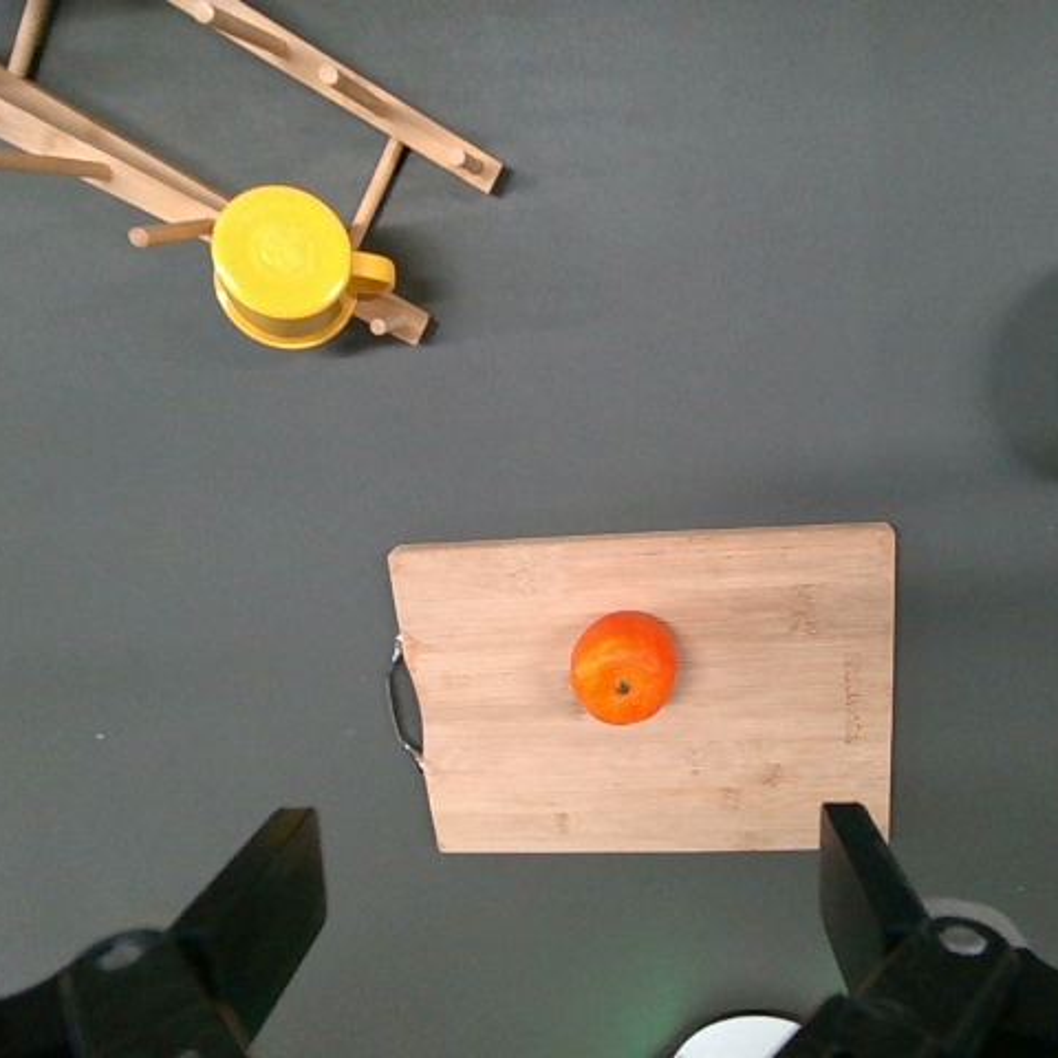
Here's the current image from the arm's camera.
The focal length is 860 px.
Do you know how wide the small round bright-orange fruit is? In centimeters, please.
About 6.5 centimeters.
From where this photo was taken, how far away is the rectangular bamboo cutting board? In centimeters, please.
Its depth is about 58.9 centimeters.
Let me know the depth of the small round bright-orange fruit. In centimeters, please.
The depth is 51.9 centimeters.
